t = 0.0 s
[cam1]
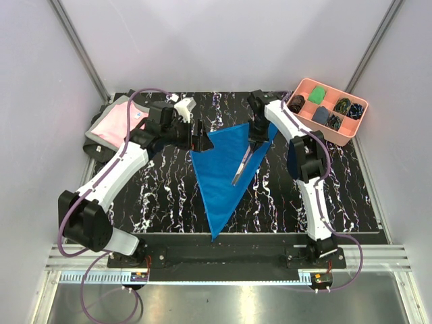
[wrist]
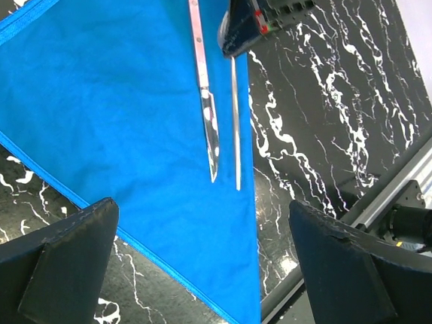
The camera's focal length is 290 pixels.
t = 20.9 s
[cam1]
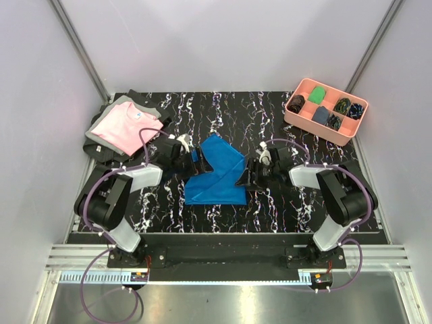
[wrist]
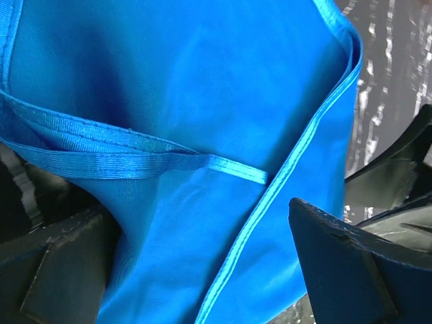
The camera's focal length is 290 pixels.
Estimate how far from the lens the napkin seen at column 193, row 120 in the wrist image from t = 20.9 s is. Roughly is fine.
165 mm

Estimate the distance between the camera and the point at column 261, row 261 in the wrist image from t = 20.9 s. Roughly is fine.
212 mm

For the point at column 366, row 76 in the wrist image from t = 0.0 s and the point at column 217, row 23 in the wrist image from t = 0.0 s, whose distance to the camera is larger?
The point at column 366, row 76 in the wrist image from t = 0.0 s

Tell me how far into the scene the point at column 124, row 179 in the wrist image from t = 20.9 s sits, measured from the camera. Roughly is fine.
122 mm

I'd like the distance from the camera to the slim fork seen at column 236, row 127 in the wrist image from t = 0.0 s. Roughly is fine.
396 mm

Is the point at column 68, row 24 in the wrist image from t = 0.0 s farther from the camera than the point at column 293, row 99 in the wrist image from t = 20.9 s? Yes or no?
Yes

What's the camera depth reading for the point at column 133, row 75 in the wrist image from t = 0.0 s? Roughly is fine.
335 mm

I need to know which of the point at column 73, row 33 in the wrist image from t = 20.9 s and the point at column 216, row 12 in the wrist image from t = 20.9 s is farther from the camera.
The point at column 216, row 12 in the wrist image from t = 20.9 s

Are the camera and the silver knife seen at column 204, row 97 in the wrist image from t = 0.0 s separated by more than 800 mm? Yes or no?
No

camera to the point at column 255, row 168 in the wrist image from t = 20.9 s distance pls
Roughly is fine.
196 mm

